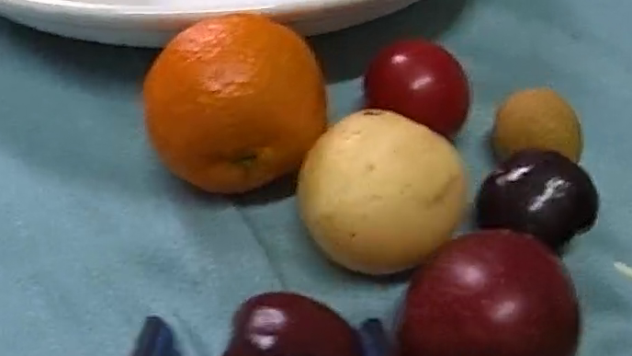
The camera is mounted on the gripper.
If tape were laid horizontally from the left edge of the picture, which would it reach only using more tape, the red tomato-like fruit at <411, 79> or the big orange at <232, 92>? Answer in JSON.
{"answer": "the red tomato-like fruit"}
Suppose something hits the red tomato-like fruit at <411, 79> on the side opposite the big orange at <232, 92>. Does the red tomato-like fruit at <411, 79> move right or left in the image? Answer in JSON.
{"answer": "left"}
